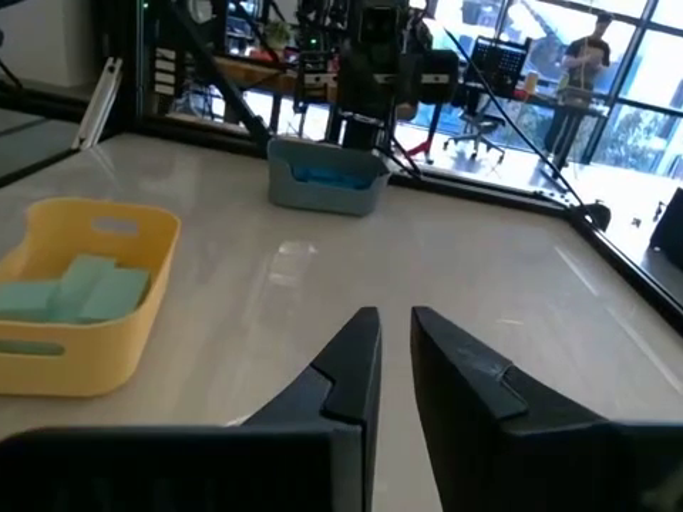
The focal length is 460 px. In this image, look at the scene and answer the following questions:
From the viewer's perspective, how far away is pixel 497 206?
0.755m

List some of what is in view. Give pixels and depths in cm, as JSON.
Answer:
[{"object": "blue bin", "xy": [322, 198], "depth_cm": 56.8}]

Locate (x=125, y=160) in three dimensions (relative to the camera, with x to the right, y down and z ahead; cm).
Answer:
(-28.5, -12.7, 62.3)

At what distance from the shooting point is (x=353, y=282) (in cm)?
44.6

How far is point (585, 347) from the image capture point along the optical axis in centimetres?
41.9

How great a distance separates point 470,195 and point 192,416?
1.932 ft

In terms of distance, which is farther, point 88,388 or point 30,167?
point 30,167

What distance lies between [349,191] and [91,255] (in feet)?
0.974

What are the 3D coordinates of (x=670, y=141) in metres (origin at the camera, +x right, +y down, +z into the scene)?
(3.089, -1.073, 4.167)

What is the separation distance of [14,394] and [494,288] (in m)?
0.414

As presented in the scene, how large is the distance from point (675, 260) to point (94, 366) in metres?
3.711

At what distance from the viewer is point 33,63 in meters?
3.137

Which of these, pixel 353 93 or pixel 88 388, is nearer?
pixel 88 388

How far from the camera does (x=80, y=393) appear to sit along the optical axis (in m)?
0.266

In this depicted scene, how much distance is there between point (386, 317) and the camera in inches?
15.79

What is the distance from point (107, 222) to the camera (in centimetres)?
36.7

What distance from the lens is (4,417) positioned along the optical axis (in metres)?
0.251

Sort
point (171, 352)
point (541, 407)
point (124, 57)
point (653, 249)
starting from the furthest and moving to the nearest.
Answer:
point (653, 249)
point (124, 57)
point (171, 352)
point (541, 407)
